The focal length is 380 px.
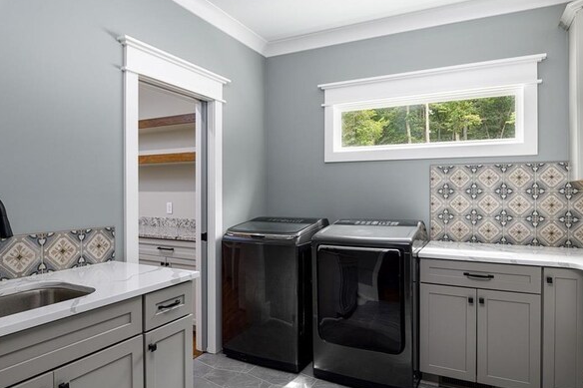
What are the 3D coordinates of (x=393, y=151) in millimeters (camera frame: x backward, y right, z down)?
(-3169, 844, -354)

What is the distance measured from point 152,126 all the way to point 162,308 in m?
2.39

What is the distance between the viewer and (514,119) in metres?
2.89

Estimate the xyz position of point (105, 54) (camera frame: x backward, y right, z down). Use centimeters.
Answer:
(-218, -105, -79)

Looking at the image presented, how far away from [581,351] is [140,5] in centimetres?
330

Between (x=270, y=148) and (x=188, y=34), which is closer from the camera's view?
(x=188, y=34)

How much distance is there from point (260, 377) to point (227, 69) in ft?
7.85

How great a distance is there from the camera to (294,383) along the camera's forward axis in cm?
260

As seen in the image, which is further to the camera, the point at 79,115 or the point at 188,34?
the point at 188,34

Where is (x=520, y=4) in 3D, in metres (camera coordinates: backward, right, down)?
(-2.75, 1.64, -1.36)

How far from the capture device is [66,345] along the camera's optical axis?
4.62ft

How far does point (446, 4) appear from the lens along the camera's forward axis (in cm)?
292

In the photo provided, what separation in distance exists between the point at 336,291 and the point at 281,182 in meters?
1.39

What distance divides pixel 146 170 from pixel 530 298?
357 cm

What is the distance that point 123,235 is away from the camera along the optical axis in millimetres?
2284

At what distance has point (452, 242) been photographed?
2932mm

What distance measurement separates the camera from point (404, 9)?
9.83 feet

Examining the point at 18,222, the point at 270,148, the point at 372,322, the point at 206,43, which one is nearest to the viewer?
the point at 18,222

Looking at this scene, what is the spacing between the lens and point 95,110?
2.14 meters

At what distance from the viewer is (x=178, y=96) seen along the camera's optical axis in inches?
115

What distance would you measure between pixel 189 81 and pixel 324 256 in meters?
1.57

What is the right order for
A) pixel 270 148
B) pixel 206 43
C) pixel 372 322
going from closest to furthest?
pixel 372 322 → pixel 206 43 → pixel 270 148

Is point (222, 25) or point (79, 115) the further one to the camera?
point (222, 25)
